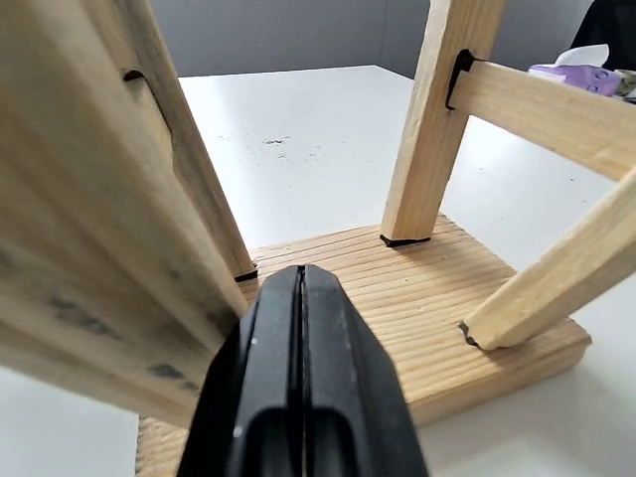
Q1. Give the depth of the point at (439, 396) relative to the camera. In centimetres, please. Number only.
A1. 14

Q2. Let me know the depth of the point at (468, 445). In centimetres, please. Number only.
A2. 15

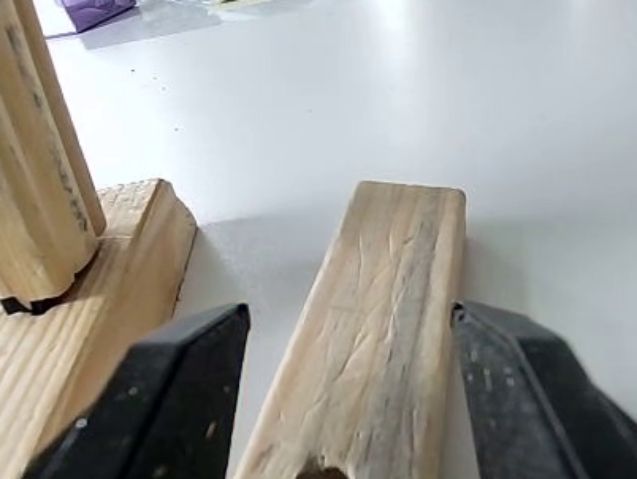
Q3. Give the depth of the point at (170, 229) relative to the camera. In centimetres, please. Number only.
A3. 18

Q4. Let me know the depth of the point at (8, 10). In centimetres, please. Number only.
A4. 12

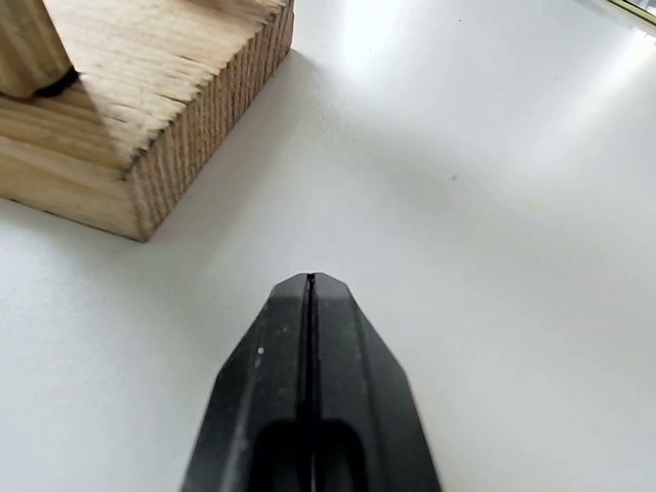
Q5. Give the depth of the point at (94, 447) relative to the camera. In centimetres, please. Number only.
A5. 7

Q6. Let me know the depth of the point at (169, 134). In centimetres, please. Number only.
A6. 9

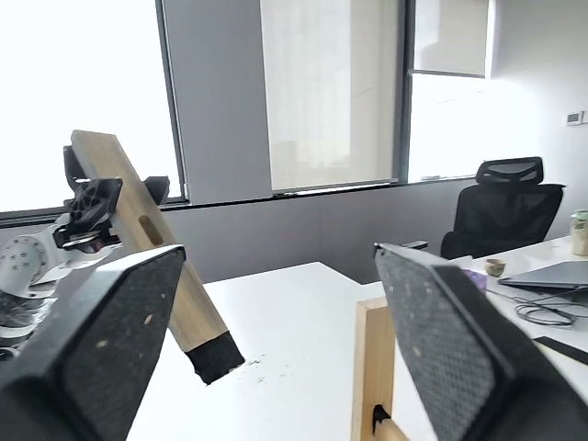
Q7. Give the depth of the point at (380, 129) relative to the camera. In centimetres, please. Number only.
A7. 191

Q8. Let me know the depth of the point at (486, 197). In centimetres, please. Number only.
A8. 158

